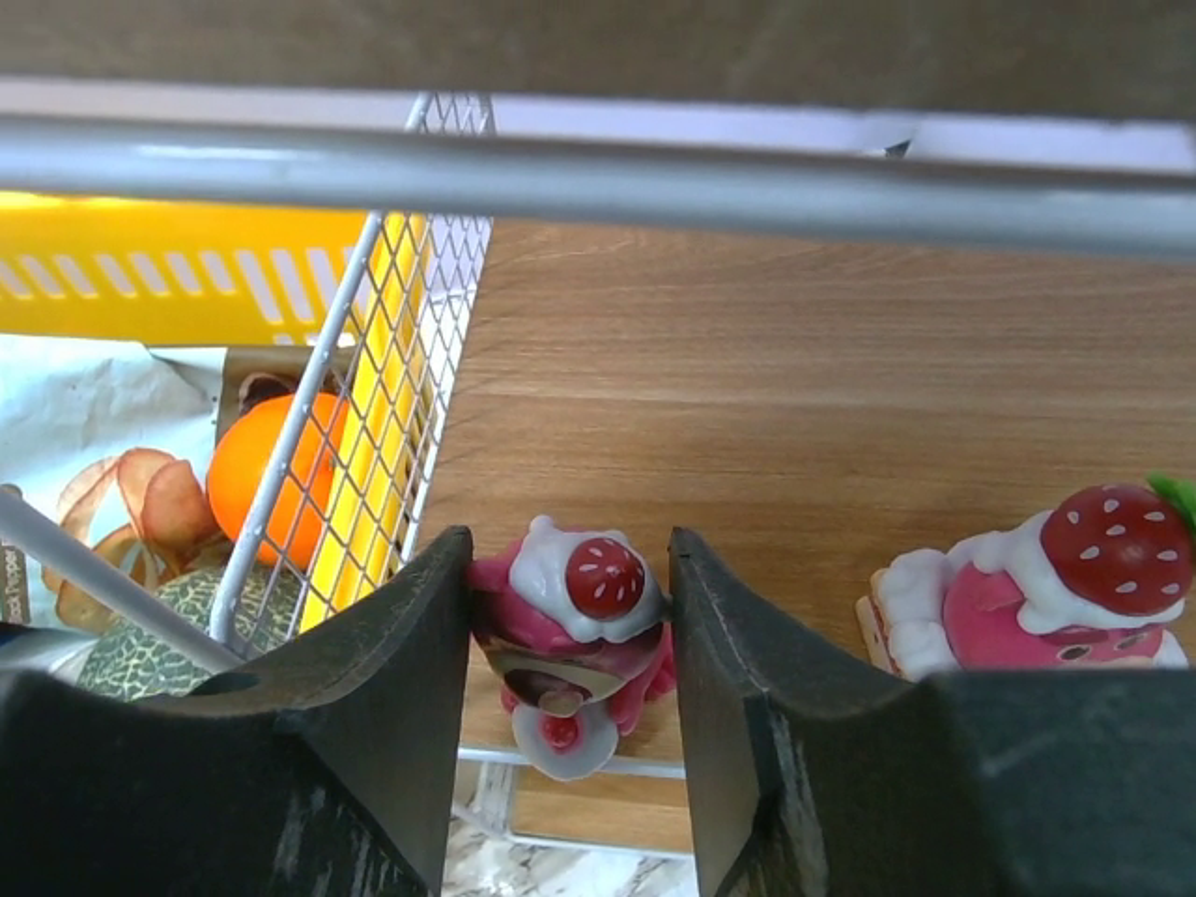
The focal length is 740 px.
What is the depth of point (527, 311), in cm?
23.3
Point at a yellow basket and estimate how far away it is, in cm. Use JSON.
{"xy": [98, 270], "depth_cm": 31.8}
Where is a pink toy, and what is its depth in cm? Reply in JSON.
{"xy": [570, 608], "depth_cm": 12.1}
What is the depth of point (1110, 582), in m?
0.11
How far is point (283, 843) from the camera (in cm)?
6.2
